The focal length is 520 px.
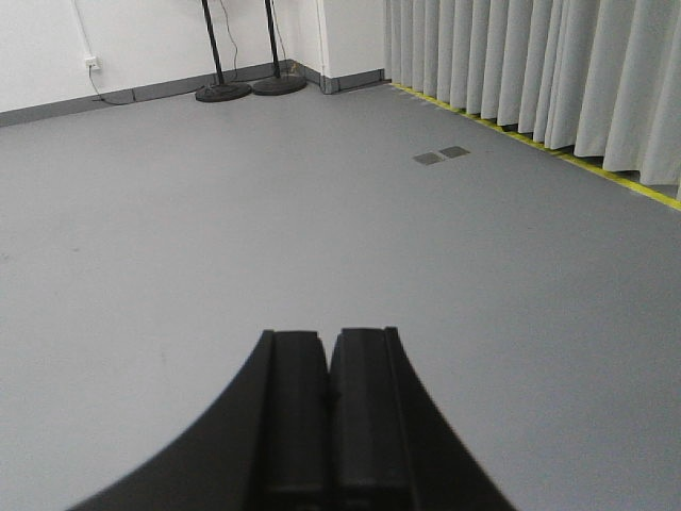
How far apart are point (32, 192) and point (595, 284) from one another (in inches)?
94.98

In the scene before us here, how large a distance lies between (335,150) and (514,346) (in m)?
1.516

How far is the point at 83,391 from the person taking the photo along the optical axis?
1.352m

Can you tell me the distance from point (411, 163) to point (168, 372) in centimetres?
146.4

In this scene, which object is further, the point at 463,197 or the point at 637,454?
the point at 463,197

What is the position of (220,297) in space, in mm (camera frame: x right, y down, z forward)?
(-341, 202, 1645)

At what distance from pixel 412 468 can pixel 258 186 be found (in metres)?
2.283

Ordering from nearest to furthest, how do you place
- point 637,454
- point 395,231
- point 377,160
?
point 637,454
point 395,231
point 377,160

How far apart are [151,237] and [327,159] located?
0.927m

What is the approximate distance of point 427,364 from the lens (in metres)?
1.330

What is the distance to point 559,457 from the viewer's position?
1083 mm

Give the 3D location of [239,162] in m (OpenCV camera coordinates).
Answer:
(-0.446, -0.349, 2.612)

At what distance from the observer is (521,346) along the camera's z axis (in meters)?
1.355

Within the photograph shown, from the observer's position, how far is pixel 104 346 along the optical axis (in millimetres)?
1492

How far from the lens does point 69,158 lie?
2885mm

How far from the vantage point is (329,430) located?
0.102 m

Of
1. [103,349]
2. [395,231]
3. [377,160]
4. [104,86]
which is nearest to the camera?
[103,349]

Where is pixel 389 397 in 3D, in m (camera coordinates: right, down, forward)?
(0.012, 0.034, 0.108)

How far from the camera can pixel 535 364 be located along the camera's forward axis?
51.20 inches

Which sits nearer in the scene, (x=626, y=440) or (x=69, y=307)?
(x=626, y=440)

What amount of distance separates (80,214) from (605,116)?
217.9 cm

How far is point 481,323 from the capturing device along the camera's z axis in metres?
1.445

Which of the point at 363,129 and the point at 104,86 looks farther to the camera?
the point at 104,86
